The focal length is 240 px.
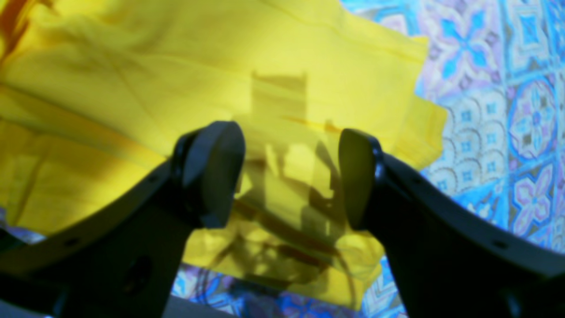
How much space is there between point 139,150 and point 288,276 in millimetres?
144

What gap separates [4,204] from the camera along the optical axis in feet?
0.467

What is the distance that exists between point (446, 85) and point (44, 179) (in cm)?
30.0

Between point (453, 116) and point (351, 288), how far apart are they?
176 mm

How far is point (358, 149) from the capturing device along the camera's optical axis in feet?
0.307

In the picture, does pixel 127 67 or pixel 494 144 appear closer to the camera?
pixel 127 67

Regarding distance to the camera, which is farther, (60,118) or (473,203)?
(473,203)

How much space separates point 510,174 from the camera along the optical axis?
240 millimetres

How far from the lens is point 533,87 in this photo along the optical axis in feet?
0.754

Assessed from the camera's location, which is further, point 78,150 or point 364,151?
point 78,150

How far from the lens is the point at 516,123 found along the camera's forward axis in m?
0.231

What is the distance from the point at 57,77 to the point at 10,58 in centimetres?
2.7

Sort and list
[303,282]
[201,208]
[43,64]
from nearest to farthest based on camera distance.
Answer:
[201,208]
[43,64]
[303,282]

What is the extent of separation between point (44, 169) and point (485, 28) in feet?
1.135

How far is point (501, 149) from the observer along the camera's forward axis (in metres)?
0.232

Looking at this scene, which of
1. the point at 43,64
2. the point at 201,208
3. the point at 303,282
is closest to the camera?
the point at 201,208

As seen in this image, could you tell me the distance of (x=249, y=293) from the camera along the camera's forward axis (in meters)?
0.190

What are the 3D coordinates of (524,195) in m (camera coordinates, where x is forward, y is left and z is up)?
(0.250, -0.254, -0.038)

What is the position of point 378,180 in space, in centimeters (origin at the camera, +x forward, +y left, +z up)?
(8.0, -3.2, -0.7)

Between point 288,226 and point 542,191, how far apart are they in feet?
0.939

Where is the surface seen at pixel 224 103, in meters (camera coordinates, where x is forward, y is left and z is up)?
(0.161, 0.038, 0.037)

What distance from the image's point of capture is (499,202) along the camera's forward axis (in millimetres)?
242

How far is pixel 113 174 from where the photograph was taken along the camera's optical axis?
15.3cm
